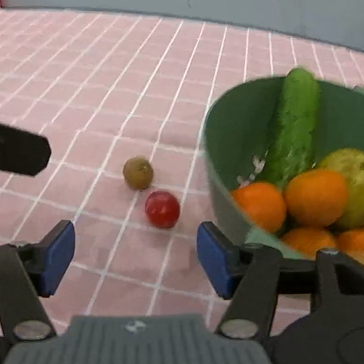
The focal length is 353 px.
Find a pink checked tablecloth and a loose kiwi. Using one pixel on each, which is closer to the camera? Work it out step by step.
Pink checked tablecloth: at (58, 71), depth ≈ 45.9 cm
Loose kiwi: at (138, 173), depth ≈ 28.6 cm
Compare the depths: 28.6 < 45.9
Closer: loose kiwi
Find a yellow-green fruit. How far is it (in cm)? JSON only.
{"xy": [361, 177], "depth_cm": 21.1}
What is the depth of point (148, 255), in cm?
24.8
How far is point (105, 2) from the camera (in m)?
1.783
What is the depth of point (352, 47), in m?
1.508
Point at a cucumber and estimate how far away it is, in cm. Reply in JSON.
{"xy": [292, 128], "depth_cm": 24.7}
